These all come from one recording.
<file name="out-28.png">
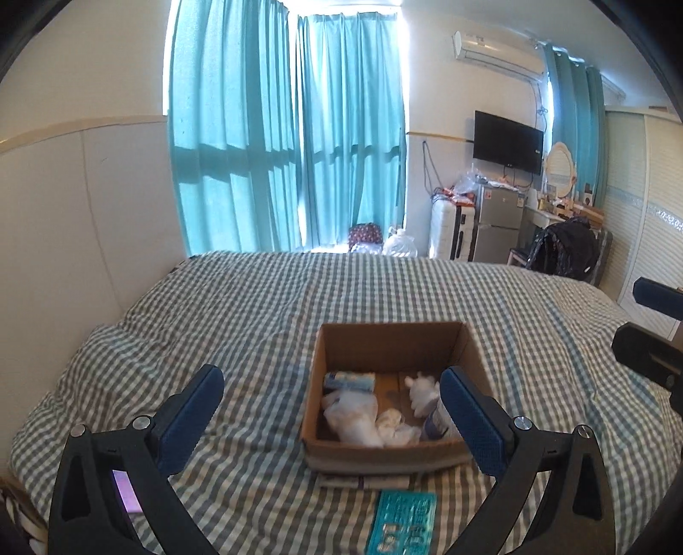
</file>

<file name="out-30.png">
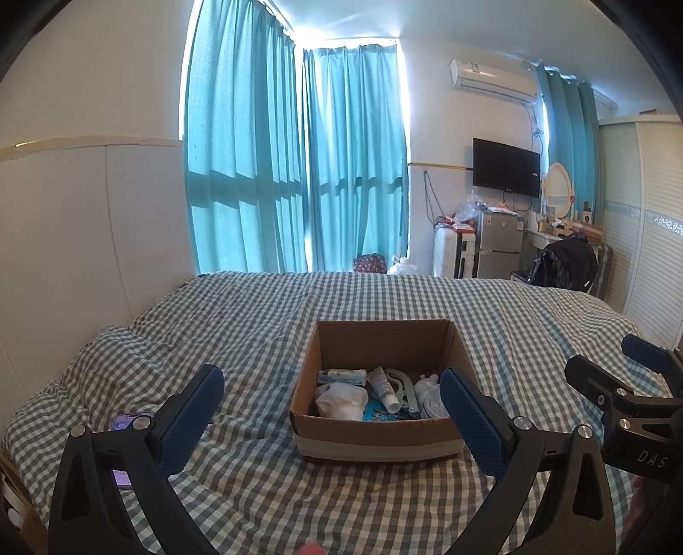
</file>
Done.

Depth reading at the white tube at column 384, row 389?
about 1.2 ft

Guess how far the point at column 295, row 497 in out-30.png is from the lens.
about 0.8 ft

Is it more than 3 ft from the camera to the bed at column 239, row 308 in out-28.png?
no

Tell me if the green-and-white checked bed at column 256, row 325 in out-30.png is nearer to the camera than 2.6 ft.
yes

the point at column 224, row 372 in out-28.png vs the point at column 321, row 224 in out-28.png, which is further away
the point at column 321, row 224 in out-28.png

